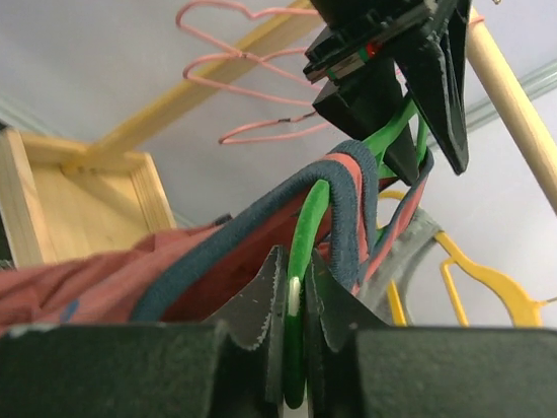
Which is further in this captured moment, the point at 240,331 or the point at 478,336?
the point at 240,331

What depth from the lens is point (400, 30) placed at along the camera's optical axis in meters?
0.184

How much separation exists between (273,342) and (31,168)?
585 mm

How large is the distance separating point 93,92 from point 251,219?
580 mm

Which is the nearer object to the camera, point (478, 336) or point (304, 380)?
point (478, 336)

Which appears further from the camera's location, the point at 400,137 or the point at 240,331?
the point at 400,137

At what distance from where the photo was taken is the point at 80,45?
0.577 m

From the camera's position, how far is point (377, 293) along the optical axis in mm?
428

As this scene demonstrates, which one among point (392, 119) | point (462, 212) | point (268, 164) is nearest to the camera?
point (392, 119)

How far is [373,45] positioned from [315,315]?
155 mm

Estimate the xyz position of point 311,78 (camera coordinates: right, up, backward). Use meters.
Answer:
(0.019, 0.075, -0.228)

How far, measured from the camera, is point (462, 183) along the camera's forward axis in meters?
0.665

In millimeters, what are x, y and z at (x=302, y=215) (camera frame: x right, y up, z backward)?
(8, -2, -139)

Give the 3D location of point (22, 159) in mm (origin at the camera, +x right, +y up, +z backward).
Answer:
(-314, 60, -499)

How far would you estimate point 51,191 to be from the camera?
0.565m

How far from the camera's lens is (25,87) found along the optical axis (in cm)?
62.0

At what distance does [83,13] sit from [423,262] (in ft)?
1.815

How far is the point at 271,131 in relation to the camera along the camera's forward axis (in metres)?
0.711

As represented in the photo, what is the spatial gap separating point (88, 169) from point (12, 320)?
278 millimetres

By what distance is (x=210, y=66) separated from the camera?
0.495 meters

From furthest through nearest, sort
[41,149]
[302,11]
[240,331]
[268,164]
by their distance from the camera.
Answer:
1. [268,164]
2. [41,149]
3. [302,11]
4. [240,331]

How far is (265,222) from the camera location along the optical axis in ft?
0.528

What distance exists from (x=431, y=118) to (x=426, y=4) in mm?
57
